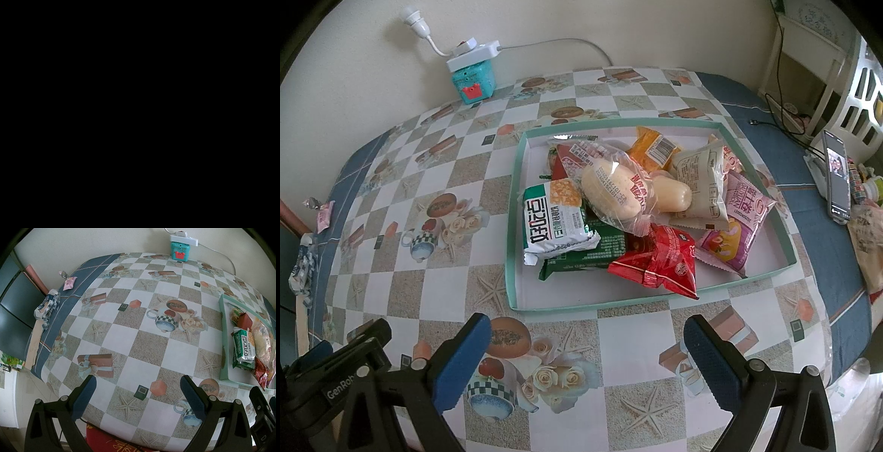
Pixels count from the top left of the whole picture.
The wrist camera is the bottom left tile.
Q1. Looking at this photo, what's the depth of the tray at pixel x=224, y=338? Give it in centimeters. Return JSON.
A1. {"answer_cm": 18}

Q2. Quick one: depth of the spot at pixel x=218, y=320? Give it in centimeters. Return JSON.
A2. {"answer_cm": 20}

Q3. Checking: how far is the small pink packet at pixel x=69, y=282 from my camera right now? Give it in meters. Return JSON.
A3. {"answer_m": 0.33}

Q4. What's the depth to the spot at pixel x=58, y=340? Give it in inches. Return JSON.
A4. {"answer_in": 10}

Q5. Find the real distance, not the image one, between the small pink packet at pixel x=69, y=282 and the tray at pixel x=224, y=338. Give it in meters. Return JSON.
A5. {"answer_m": 0.58}

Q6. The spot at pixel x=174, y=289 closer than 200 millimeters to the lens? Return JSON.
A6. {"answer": false}

